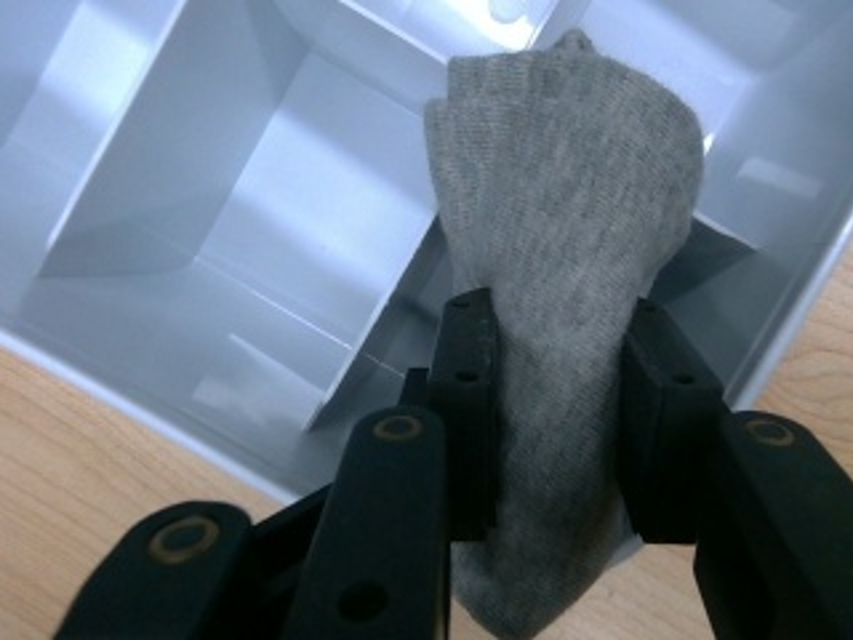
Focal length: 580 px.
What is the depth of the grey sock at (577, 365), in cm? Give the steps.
Physical size ≈ 8.1 cm
Edge pixels: (558, 47), (590, 582)
Size in pixels = √((590 − 558)² + (582 − 47)²) = 536 px
Distance from the camera = focal length × physical size / size in pixels = 580 × 8.1 / 536 = 8.8 cm
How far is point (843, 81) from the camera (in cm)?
12.1
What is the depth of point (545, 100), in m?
0.084
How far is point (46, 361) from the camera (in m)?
0.090
